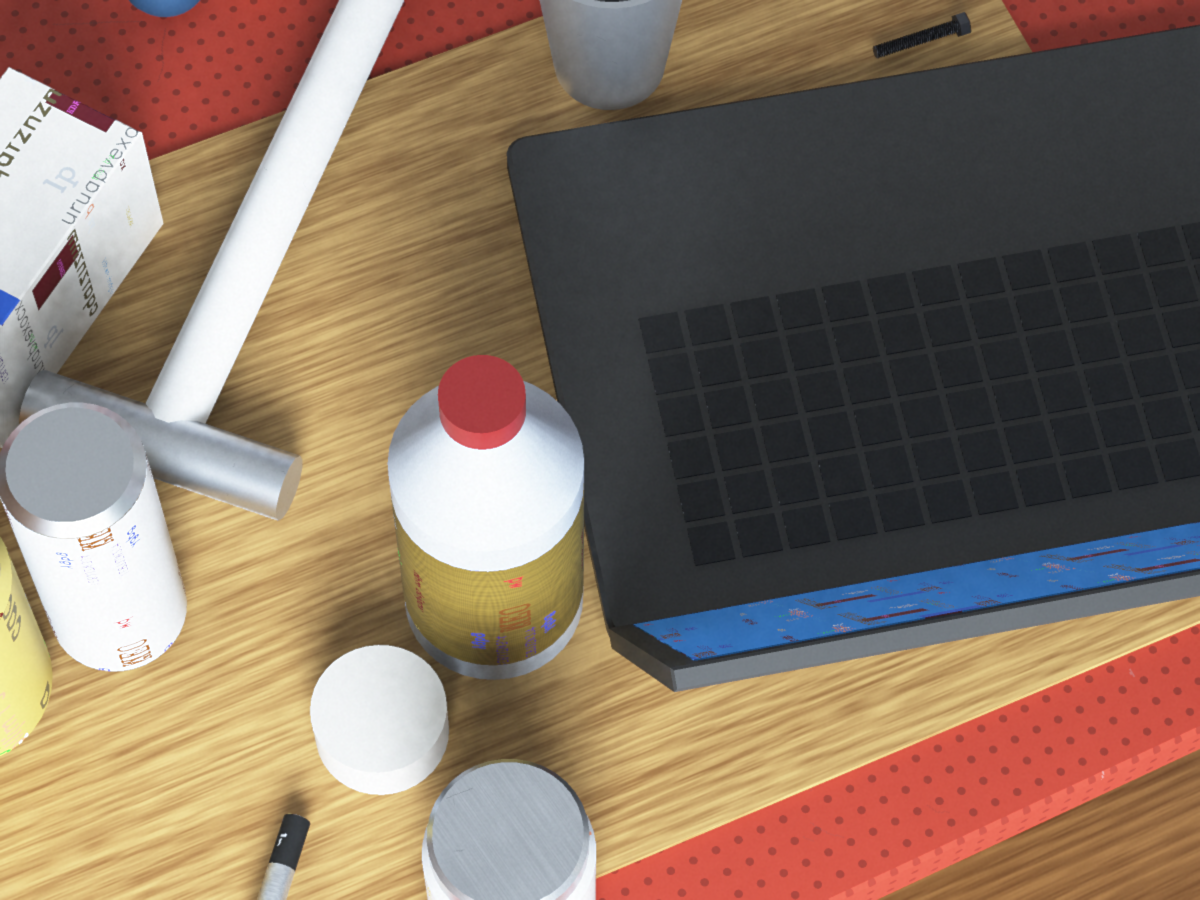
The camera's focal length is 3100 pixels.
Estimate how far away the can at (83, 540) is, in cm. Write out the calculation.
Actual size ≈ 5.2 cm
Edge pixels: (25, 560), (163, 514)
Apparent size = √((163 - 25)² + (560 - 514)²) = 145 px
Distance from the camera = focal length × actual size / apparent size = 3100 × 5.2 / 145 = 111.2 cm
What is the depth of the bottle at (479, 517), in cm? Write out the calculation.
Actual size ≈ 6.8 cm
Edge pixels: (394, 517), (583, 517)
Apparent size = 583 - 394 = 189 px
Distance from the camera = focal length × actual size / apparent size = 3100 × 6.8 / 189 = 111.5 cm
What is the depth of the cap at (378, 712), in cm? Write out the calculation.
Actual size ≈ 5.6 cm
Edge pixels: (371, 646), (387, 793)
Apparent size = √((387 - 371)² + (793 - 646)²) = 148 px
Distance from the camera = focal length × actual size / apparent size = 3100 × 5.6 / 148 = 117.3 cm
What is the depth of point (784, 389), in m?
1.242
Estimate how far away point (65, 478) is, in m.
1.089
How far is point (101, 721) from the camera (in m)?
1.192
